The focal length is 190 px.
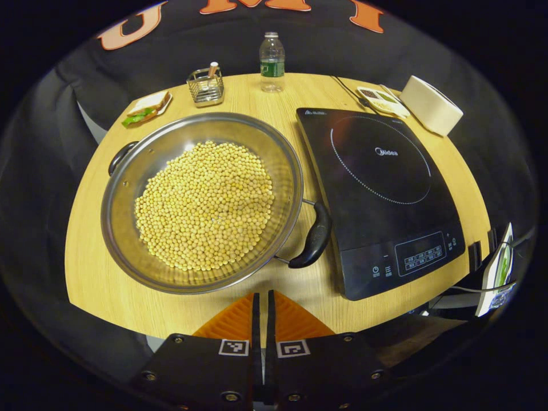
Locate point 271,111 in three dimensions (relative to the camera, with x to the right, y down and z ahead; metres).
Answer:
(-0.002, -0.218, 0.326)

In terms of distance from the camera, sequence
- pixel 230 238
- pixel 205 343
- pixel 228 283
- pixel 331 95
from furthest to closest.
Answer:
pixel 331 95 > pixel 230 238 > pixel 228 283 > pixel 205 343

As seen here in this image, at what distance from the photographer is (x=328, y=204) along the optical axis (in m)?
0.185

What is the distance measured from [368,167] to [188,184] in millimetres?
238

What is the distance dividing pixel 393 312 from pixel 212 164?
1.109 ft

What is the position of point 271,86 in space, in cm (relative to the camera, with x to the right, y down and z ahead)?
(0.0, -31.7, 34.3)

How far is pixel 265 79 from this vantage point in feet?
1.069

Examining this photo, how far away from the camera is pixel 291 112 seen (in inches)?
12.75

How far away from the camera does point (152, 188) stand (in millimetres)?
214

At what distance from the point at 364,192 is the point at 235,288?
190 millimetres

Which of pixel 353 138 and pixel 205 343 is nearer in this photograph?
pixel 205 343

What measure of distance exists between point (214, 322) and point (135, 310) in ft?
0.608

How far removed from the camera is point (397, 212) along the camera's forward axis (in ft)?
0.591

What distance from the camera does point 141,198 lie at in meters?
0.205

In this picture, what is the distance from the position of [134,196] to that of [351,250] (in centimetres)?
28.1

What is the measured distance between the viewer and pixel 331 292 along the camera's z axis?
0.178 metres

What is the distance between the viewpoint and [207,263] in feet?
0.593

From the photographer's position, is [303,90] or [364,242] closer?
[364,242]

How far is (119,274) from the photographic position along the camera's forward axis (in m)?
0.174

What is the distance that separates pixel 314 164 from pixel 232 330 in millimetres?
207

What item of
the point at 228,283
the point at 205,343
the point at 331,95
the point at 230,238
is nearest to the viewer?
the point at 205,343

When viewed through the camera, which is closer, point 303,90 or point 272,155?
point 272,155

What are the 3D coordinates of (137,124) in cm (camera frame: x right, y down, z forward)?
(-33.7, -23.6, 32.1)
